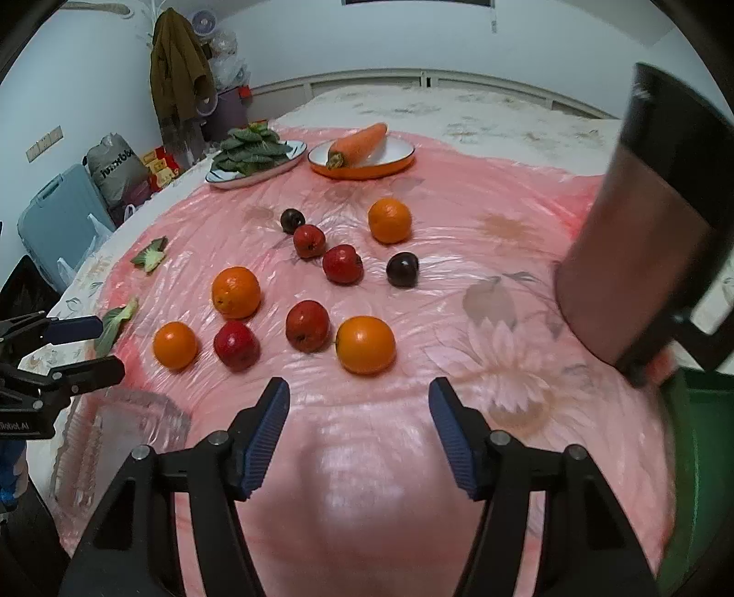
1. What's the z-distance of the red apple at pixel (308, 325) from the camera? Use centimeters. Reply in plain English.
From the lens, the red apple at pixel (308, 325) is about 18.4 cm away.
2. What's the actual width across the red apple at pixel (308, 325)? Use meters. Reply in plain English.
To grasp the red apple at pixel (308, 325), the gripper must open about 0.031 m.
